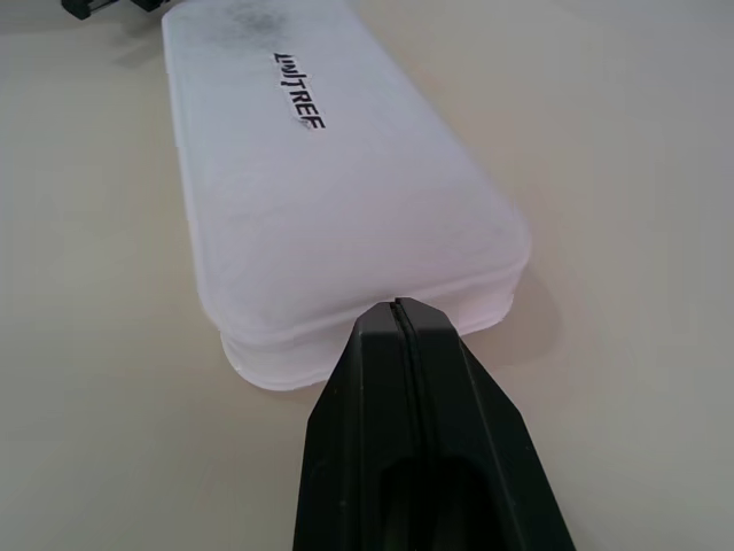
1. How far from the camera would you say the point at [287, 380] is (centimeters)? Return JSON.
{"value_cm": 10.6}
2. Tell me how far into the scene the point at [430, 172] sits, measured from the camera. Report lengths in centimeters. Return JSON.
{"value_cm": 12.1}
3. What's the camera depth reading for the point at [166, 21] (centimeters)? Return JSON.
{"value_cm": 16.8}
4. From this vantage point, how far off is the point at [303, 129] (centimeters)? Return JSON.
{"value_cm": 12.9}
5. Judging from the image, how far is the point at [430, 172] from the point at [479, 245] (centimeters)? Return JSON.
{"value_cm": 2.7}
